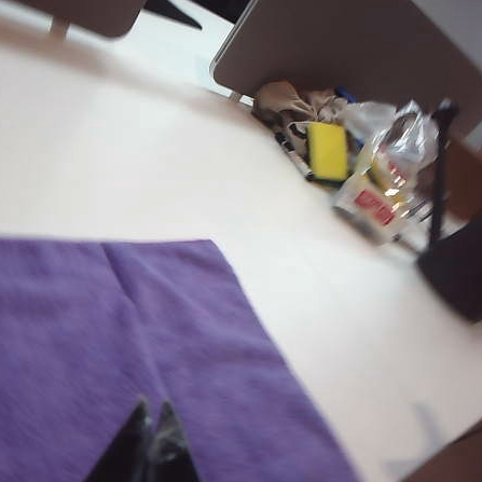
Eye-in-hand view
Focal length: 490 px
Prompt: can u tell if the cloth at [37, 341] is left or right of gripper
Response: Left.

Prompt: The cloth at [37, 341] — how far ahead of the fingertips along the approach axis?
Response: About 6.4 in.

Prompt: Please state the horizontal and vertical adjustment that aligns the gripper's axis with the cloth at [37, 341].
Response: Left: 3.7 in; down: 5.1 in.

